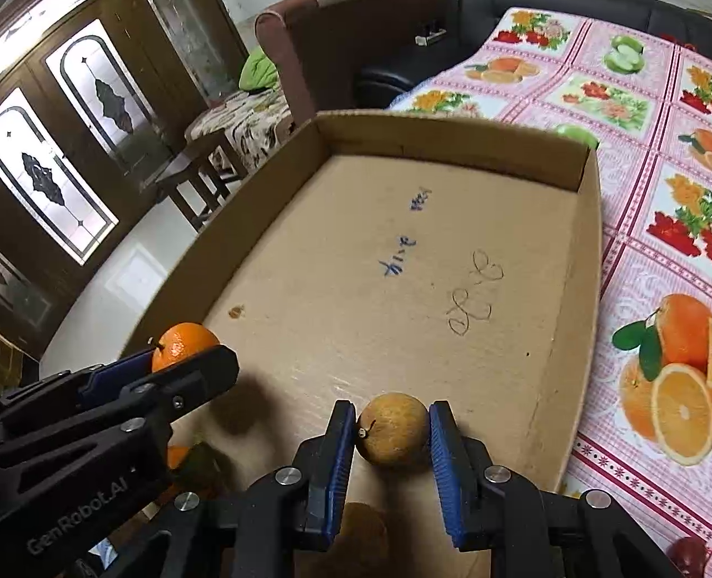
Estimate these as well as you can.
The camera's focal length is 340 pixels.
Q1. please estimate depth for the box @ [380, 273]
Options: 9.1cm | 2.3cm | 4.6cm | 18.0cm
A1. 18.0cm

Q2. Please compute the straight-line distance between the box @ [380, 273] and the spot at [177, 200].
Options: 349.2cm | 170.5cm
A2. 170.5cm

Q3. depth of the spot at [434, 201]
Options: 5.2cm | 2.6cm | 10.2cm | 20.2cm
A3. 20.2cm

Q4. In terms of distance from the camera, does the spot at [562, 210] exceed the brownish-yellow round fruit @ [392, 428]?
Options: Yes | No
A4. Yes

Q5. How far off is the spot at [142, 368] from whoever took this picture?
Options: 6.6cm | 54.8cm | 13.4cm | 27.1cm
A5. 13.4cm

Q6. Between the spot at [562, 210] and the brownish-yellow round fruit @ [392, 428], what's the distance?
Options: 75.0cm | 16.2cm | 34.8cm
A6. 16.2cm

Q7. Tell me how far into the scene the spot at [99, 255] sits, measured from the camera.
Options: 231.6cm | 455.2cm
A7. 231.6cm

Q8. Estimate how far the spot at [363, 277] lies from the spot at [452, 49] in the physical scene.
Options: 278.4cm | 140.9cm | 71.3cm | 550.0cm
A8. 140.9cm

